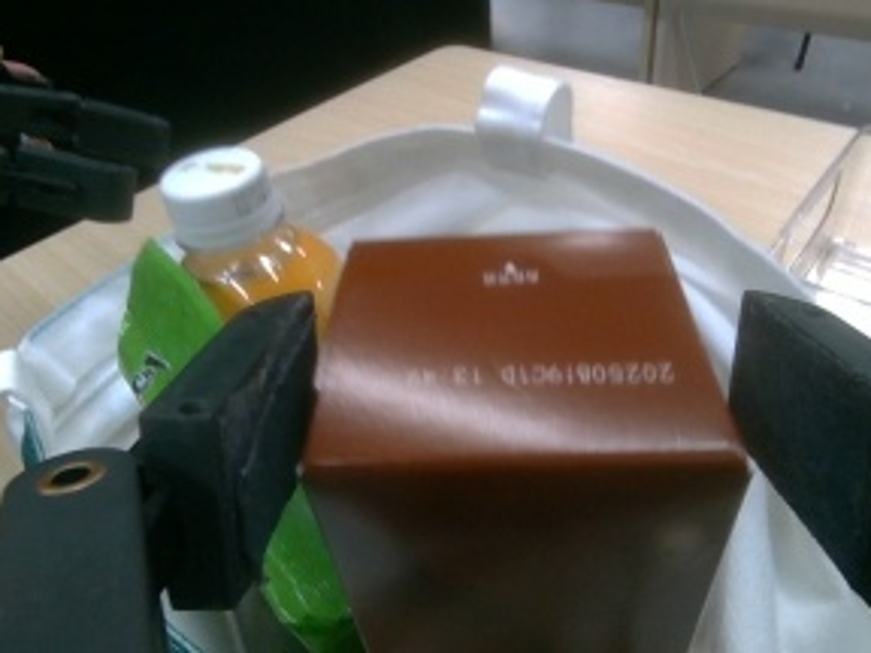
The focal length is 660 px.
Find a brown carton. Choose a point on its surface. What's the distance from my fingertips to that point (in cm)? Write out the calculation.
Where the fingertips would meet: at (517, 330), depth ~ 11.2 cm
Brown carton: at (506, 337), depth ~ 9.3 cm
Ahead = object depth - fingertip depth = 9.3 - 11.2 = -1.9 cm
Right of the fingertips ~ -0.3 cm
Down from the fingertips ~ 0.0 cm
Total distance = sqrt(ahead**2 + right**2 + down**2) = sqrt((-1.9)**2 + (-0.3)**2 + 0.0**2) = 1.9 cm
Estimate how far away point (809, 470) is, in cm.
8.0
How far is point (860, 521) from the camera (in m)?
0.070
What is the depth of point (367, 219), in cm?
26.5
